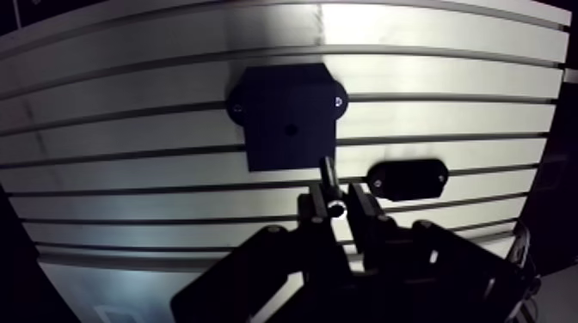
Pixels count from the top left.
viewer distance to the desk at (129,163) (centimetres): 36
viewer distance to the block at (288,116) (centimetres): 26
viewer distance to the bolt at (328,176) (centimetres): 19
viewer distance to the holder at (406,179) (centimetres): 35
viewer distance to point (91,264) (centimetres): 44
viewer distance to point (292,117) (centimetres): 26
